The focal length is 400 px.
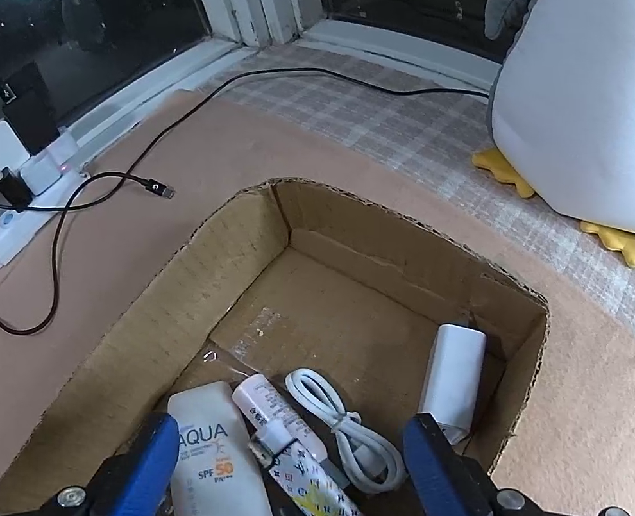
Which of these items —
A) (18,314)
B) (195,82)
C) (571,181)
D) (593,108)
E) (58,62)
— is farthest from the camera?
(195,82)

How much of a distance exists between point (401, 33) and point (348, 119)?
0.17 m

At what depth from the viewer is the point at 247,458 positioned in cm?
16.2

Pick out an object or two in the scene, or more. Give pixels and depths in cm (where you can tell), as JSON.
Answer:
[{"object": "white power strip", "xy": [12, 234], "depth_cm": 30.9}, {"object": "coiled white cable", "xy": [353, 434]}, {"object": "white charger", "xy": [452, 377], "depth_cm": 15.7}, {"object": "open cardboard box", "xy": [186, 287], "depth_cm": 20.1}, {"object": "black cable", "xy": [58, 268]}, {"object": "patterned tube", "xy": [333, 511], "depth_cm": 14.2}]

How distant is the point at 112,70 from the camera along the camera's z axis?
1.351 ft

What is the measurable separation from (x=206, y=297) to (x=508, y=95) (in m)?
0.24

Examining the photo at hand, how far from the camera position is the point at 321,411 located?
17.5cm

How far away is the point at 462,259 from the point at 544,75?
149 mm

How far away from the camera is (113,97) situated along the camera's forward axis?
418 mm

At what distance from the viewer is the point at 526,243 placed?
246 millimetres

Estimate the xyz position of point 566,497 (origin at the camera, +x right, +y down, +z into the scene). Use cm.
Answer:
(13.4, 11.7, 14.7)

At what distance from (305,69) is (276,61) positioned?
5.6cm

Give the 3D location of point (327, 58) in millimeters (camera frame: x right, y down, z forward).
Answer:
(15, -245, 439)

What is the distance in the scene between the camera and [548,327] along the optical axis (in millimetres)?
141

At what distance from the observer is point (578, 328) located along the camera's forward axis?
0.20m

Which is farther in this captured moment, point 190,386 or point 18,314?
point 18,314

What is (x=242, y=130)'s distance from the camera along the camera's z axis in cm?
36.3

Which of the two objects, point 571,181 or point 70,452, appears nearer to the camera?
point 70,452
